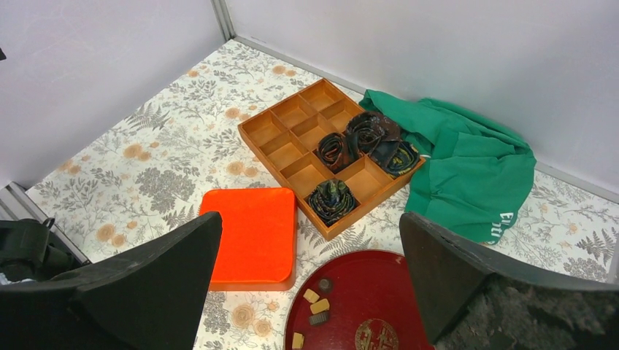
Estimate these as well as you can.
Question: Fingertips: closer than 20 centimetres to the orange box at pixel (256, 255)?
Answer: no

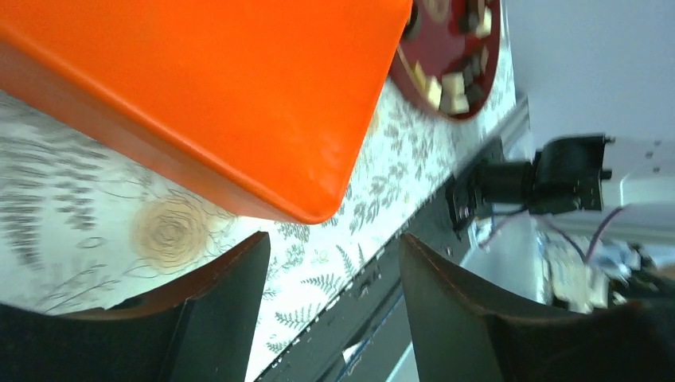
Question: Fingertips: closer than 20 centimetres to the orange box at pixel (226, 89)?
Answer: yes

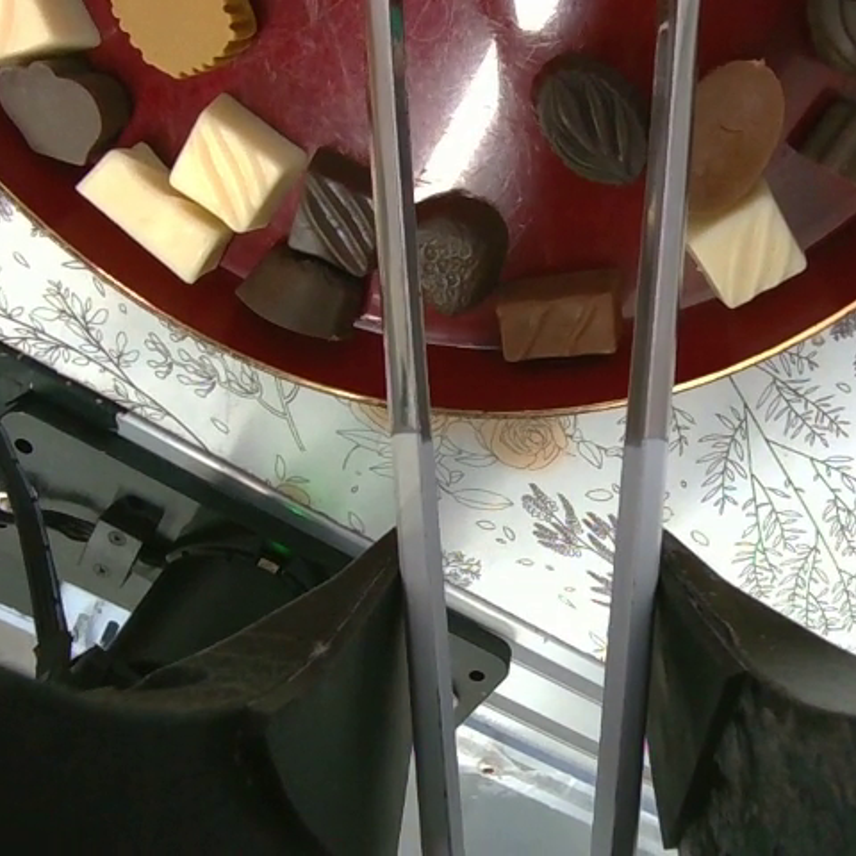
Question: Fingertips: closer than 7 centimetres to the red plate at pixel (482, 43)?
Answer: no

